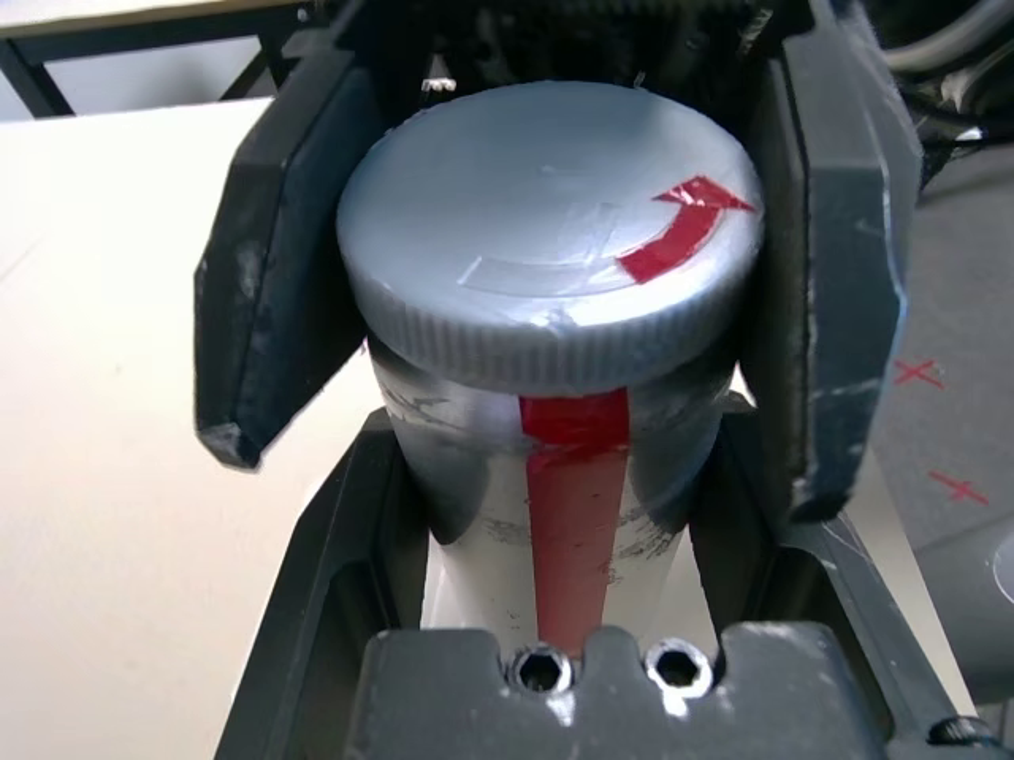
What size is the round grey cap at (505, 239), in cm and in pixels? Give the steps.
Actual size ≈ 4.8 cm
Edges: (339, 239), (761, 239)
Size in pixels = 761 - 339 = 422 px
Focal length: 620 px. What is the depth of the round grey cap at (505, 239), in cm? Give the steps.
Distance from the camera = focal length * actual size / size in pixels = 620 * 4.8 / 422 = 7.1 cm
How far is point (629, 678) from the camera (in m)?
0.062
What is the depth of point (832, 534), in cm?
8.1
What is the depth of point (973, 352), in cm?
111.0
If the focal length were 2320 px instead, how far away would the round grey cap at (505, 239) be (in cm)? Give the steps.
Distance from the camera = focal length * actual size / size in pixels = 2320 * 4.8 / 422 = 26.4 cm
